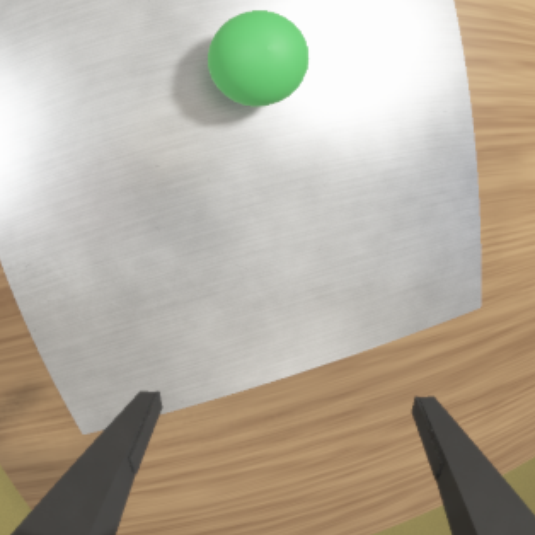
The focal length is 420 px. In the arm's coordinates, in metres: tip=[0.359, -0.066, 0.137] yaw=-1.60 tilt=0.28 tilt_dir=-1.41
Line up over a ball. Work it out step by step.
Ball: at (258, 58)
Spot straight below the gripper: (225, 267)
Offset right in the image ≈ 0.010 m
Offset up in the image ≈ 0.125 m
Image right, in the arm's axes = (cos(yaw), sin(yaw)) = (cos(-1.60), sin(-1.60)) = (-0.029, -1.000)
Image up, in the arm's axes = (-sin(yaw), cos(yaw)) = (1.000, -0.029)
Move = offset right × image right + offset up × image up = 0.010 × (-0.029, -1.000) + 0.125 × (1.000, -0.029) = (0.125, -0.014) m
Target = tip + move = (0.359, -0.066) + (0.125, -0.014) = (0.484, -0.080) m
Distance to move = √(0.125² + (-0.014)²) = 0.126 m
Lined up before the move (within 0.02 m)? 0.126 ≥ 0.02, so no
